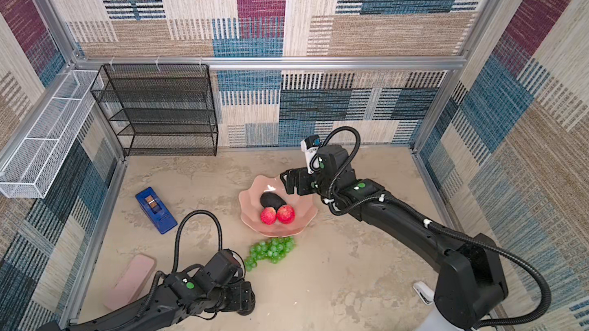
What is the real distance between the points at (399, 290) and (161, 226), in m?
0.730
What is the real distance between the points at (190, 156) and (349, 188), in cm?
73.5
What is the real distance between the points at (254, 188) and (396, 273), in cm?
50.8
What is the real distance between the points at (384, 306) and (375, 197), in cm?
41.7
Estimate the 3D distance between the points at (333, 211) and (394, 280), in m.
0.410
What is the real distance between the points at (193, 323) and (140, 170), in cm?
60.9
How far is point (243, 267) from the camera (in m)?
0.692
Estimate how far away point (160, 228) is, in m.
0.983
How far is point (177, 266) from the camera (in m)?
0.682
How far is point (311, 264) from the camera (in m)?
0.925
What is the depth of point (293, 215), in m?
0.986
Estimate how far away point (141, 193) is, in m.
1.014
